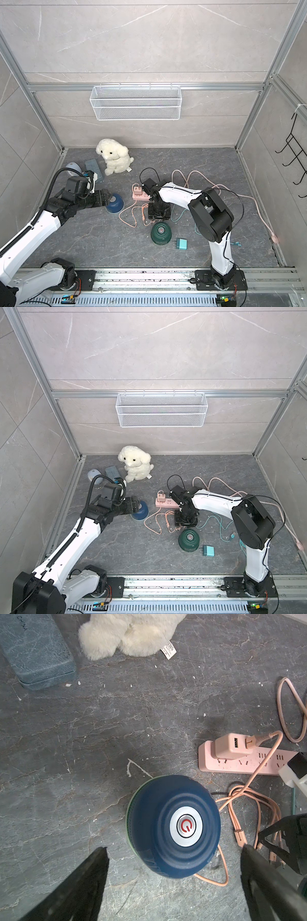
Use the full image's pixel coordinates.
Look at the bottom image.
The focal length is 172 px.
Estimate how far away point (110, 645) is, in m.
0.246
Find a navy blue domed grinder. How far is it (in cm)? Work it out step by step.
Pixel: (160, 805)
Edge pixels: (138, 856), (209, 793)
Span in pixels = √((209 − 138)² + (856 − 793)²) = 95 px
Physical span ≈ 7.8 cm
Depth = focal length × physical span / span in pixels = 172 × 7.8 / 95 = 14.1 cm
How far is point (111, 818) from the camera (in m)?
0.226
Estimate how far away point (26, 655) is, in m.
0.198
